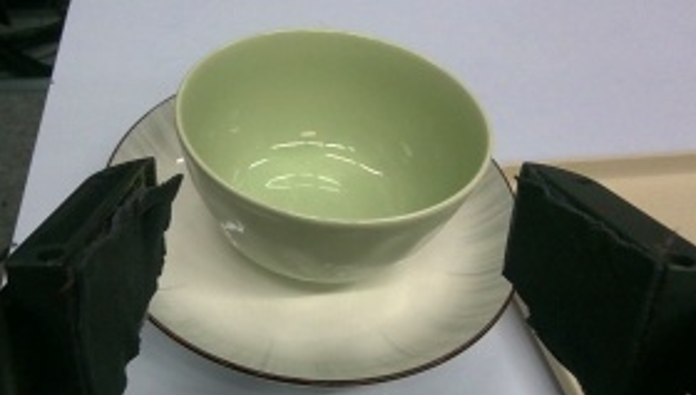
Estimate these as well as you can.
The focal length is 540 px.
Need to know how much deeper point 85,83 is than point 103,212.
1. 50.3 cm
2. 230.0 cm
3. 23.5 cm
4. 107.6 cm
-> 3
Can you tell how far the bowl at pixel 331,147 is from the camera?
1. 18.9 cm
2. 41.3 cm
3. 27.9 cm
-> 3
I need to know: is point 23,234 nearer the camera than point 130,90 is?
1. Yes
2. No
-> 1
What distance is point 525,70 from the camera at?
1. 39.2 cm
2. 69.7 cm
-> 1
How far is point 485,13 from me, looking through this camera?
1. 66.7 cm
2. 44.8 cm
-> 2
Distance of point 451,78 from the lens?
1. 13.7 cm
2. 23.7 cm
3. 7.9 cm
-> 2
